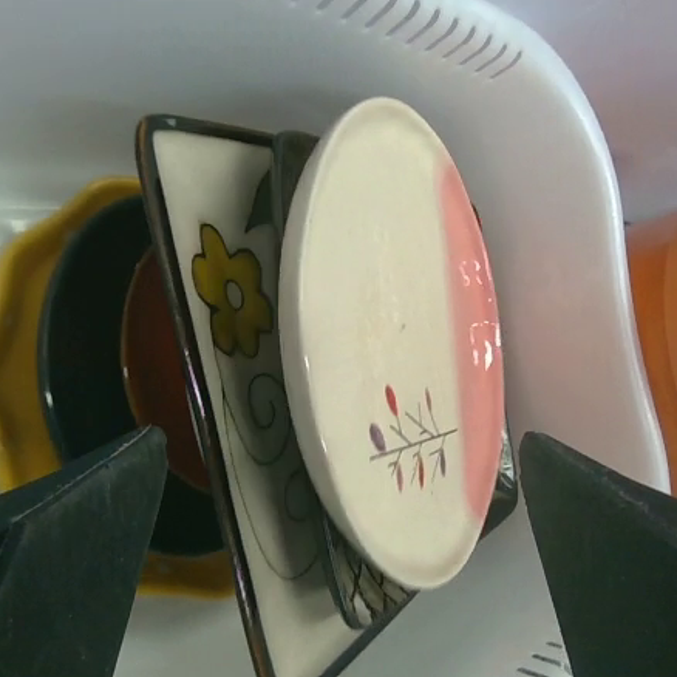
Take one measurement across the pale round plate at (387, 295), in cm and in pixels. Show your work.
Physical span ≈ 19.0 cm
Edge pixels: (364, 102), (417, 587)
Span in pixels = √((417 − 364)² + (587 − 102)²) = 488 px
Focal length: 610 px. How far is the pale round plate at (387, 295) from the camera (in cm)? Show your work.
Depth = focal length × physical span / span in pixels = 610 × 19.0 / 488 = 23.8 cm
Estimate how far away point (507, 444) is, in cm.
35.9
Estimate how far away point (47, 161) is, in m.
0.251
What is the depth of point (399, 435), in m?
0.238
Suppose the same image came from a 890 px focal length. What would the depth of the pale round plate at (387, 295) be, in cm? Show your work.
Depth = focal length × physical span / span in pixels = 890 × 19.0 / 488 = 34.7 cm
